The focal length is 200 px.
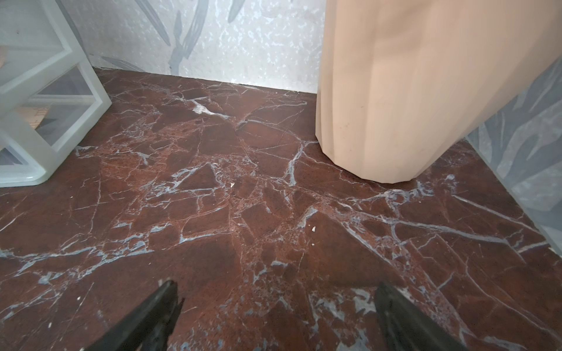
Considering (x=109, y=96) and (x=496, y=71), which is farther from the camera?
(x=109, y=96)

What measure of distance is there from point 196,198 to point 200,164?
4.9 centimetres

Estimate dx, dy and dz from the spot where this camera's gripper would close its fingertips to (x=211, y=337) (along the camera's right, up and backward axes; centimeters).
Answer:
(-4.6, -5.8, -4.7)

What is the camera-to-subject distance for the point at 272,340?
0.143 metres

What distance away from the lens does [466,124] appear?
166 mm

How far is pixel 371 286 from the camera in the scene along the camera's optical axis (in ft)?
0.557

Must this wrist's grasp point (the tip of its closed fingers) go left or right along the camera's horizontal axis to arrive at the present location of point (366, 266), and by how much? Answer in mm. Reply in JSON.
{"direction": "right", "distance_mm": 83}

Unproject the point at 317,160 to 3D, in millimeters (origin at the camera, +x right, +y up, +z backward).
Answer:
(58, 21, -267)

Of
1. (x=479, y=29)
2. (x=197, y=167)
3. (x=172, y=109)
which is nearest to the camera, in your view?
(x=479, y=29)

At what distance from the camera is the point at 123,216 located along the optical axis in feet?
0.652

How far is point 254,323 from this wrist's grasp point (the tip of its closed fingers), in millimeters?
76

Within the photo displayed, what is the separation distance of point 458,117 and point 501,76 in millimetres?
33

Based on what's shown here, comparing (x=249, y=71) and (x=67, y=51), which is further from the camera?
(x=249, y=71)

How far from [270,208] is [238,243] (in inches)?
1.89

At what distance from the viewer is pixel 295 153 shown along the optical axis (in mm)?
273

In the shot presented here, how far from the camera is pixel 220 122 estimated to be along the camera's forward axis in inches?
12.18

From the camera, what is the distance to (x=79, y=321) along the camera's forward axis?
143mm

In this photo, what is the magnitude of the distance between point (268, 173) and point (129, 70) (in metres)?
0.436

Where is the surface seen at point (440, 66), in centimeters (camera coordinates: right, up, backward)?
(11.4, 7.0, -13.5)

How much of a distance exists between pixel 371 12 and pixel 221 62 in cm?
34.2

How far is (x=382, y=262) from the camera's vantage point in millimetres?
183

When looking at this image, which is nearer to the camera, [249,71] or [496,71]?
[496,71]

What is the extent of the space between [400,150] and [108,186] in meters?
0.314

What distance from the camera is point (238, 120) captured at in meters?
0.315

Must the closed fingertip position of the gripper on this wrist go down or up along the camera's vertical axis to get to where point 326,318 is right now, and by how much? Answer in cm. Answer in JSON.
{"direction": "down", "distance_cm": 5.2}

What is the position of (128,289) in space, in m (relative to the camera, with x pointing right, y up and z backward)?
(-0.117, -0.084, -0.158)

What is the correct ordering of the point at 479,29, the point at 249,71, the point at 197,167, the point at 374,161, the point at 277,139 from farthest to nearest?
the point at 249,71 > the point at 277,139 > the point at 197,167 > the point at 374,161 > the point at 479,29
